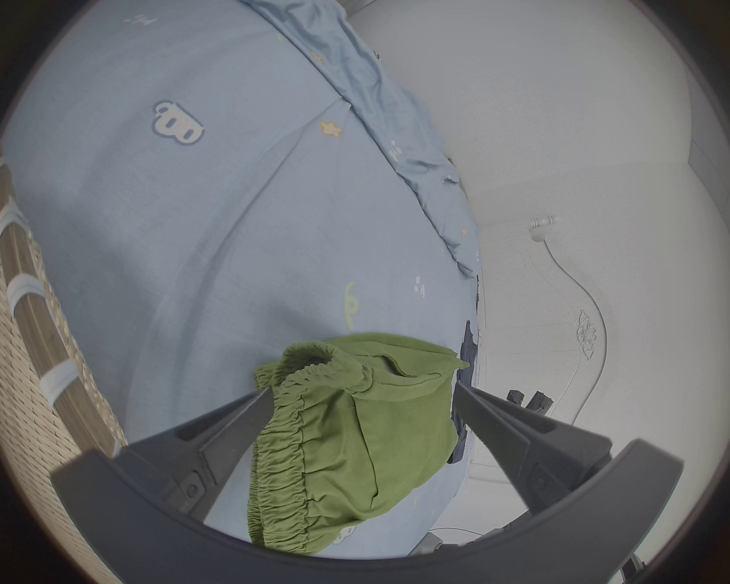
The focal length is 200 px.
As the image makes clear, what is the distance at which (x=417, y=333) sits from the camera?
0.344m

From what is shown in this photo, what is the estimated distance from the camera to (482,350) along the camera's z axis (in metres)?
0.884

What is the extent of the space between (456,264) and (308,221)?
646mm

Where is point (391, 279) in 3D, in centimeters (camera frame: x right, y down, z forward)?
(4.0, -1.9, 29.2)

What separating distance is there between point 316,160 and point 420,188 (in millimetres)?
301

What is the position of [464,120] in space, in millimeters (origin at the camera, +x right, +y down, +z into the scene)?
(634, -1093, 921)

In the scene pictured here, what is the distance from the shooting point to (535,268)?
0.853m

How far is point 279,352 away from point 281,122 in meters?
0.231

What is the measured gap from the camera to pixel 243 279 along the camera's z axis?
12.8cm

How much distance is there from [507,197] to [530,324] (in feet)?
3.213

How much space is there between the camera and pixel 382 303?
0.265 m

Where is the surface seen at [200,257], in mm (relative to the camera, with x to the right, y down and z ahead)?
(-107, -23, 105)

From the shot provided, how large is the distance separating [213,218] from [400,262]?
0.269 meters

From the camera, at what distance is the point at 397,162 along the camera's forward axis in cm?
35.5

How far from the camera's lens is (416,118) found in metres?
0.397

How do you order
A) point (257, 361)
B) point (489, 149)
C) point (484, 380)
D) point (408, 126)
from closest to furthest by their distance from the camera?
1. point (257, 361)
2. point (408, 126)
3. point (484, 380)
4. point (489, 149)

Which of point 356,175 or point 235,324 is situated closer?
point 235,324

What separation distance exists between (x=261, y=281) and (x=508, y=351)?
1058mm

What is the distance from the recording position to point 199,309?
0.333ft

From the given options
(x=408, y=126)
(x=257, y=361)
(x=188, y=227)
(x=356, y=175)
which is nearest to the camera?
(x=188, y=227)

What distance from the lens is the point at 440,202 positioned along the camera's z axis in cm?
48.0

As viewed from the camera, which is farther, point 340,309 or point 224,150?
point 340,309
